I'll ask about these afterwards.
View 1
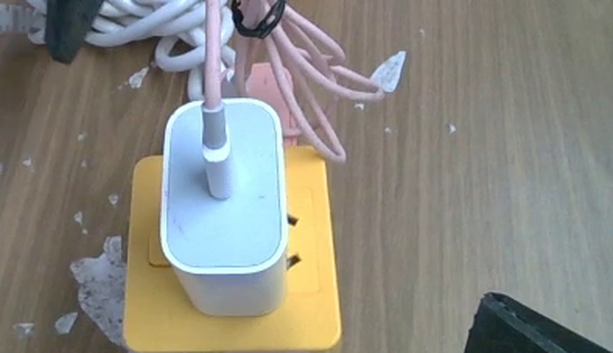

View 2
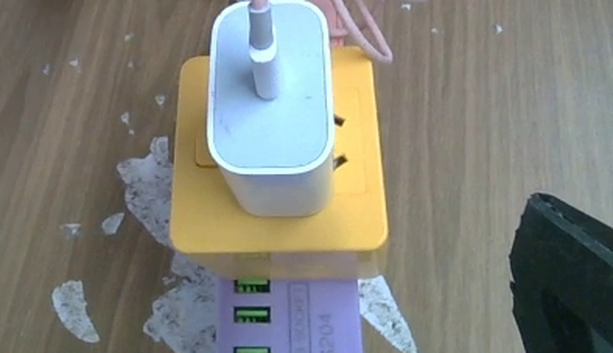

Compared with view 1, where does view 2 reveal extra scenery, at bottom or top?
bottom
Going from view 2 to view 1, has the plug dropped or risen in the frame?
dropped
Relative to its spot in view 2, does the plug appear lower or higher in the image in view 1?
lower
